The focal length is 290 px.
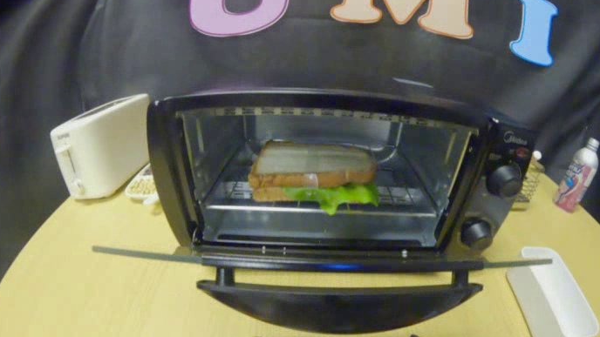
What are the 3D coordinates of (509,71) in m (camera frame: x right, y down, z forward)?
(0.556, -0.363, 0.609)

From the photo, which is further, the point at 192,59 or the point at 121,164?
the point at 192,59

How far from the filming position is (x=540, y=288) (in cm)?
18.3

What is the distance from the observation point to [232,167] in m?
0.358

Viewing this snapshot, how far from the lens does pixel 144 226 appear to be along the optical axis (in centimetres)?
34.5

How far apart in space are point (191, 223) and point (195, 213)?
13 mm

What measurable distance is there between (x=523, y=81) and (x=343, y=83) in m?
0.531

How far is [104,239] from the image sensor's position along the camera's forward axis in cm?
32.0

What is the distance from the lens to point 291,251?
272 mm

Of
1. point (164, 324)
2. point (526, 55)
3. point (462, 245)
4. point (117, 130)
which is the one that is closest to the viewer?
point (164, 324)

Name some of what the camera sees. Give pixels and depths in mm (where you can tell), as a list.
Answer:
- sandwich (314, 175): 256 mm
- handle (336, 306)
- black toaster oven (493, 168): 215 mm
- white rectangular tray (552, 300)
- white toaster (98, 146)
- wooden table (65, 316)

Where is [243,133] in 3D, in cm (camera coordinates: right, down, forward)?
(-8.1, -6.0, 40.8)

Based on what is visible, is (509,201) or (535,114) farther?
(535,114)

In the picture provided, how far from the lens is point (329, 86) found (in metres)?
0.681

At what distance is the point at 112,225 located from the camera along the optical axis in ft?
1.144

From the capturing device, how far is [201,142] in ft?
0.875

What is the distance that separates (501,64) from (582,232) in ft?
1.782

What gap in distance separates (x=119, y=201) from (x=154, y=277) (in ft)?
0.712
